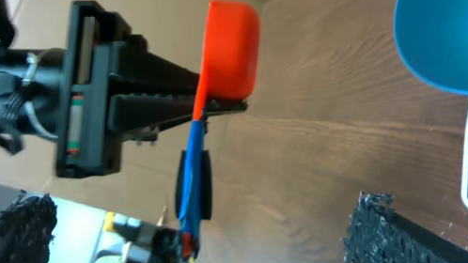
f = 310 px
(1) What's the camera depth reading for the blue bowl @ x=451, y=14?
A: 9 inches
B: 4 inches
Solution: A
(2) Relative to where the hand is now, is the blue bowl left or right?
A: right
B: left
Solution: A
